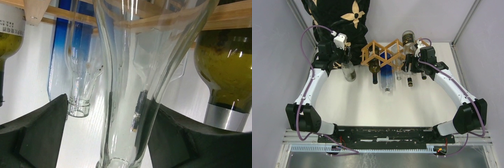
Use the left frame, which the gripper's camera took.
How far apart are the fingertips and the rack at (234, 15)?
4.3in from the fingertips.
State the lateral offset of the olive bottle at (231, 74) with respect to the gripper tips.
My estimate is 3.9in right.
